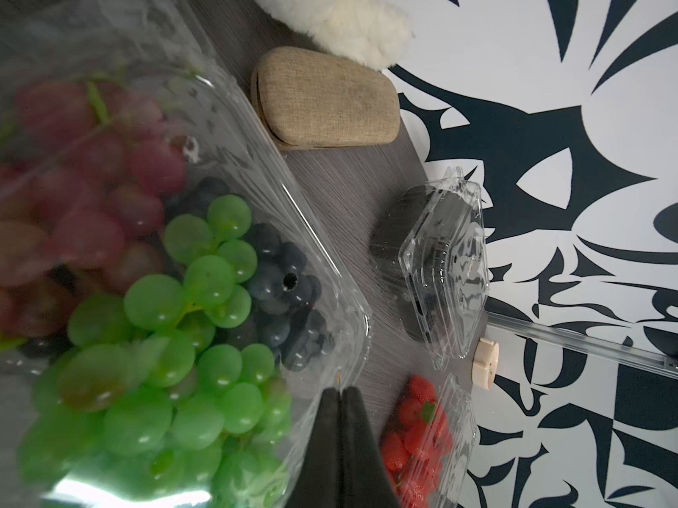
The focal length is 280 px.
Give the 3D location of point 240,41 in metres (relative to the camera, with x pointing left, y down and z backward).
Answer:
(0.062, -0.127, -0.175)

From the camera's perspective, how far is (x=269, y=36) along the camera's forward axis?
19.0 cm

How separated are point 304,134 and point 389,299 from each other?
0.702ft

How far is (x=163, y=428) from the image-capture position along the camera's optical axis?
9.4 cm

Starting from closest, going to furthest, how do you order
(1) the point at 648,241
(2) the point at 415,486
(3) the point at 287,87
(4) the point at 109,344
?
(4) the point at 109,344
(3) the point at 287,87
(2) the point at 415,486
(1) the point at 648,241

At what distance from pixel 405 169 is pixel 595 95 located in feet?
0.64

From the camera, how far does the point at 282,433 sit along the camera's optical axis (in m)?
0.14

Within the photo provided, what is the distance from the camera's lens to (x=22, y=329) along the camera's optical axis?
8.8 cm

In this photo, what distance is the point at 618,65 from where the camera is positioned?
251mm

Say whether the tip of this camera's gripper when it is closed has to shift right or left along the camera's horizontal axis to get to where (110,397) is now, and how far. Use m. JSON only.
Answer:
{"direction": "left", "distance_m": 0.067}

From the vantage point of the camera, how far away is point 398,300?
32.5cm

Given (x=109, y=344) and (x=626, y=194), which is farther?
(x=626, y=194)

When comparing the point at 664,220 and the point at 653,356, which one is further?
the point at 653,356

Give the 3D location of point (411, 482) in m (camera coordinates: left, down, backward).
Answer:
(-0.090, 0.265, -0.361)

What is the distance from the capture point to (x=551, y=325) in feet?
2.67

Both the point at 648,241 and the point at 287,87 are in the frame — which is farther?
the point at 648,241

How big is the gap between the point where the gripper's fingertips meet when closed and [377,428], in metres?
0.35

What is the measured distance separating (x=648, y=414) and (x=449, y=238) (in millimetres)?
810

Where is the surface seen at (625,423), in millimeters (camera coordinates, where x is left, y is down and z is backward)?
(-671, 373, -685)

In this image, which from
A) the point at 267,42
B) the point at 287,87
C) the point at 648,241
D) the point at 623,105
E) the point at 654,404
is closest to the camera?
the point at 287,87

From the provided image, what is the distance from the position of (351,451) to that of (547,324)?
962 mm

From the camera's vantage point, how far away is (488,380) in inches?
31.75

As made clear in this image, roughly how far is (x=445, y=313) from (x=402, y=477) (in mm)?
214

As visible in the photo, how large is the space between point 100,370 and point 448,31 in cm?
35.4

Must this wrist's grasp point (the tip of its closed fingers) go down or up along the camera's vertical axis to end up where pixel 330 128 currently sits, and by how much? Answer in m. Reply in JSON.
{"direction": "up", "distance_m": 0.131}

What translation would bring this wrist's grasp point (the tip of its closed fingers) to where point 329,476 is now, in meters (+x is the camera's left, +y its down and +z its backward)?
(0.001, -0.006, 0.040)

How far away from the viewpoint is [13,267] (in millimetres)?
80
